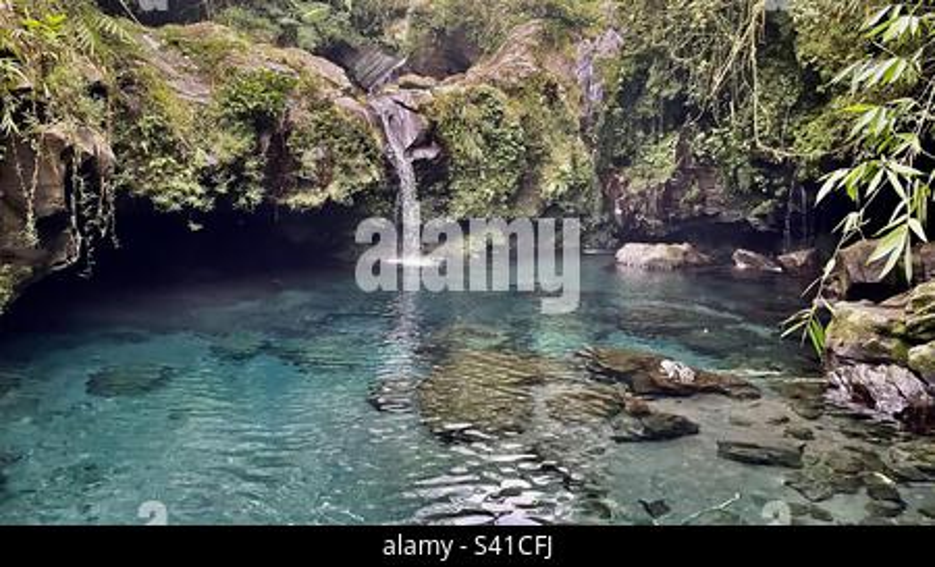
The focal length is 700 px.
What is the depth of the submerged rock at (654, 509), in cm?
590.0
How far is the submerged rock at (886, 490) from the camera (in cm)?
616.4
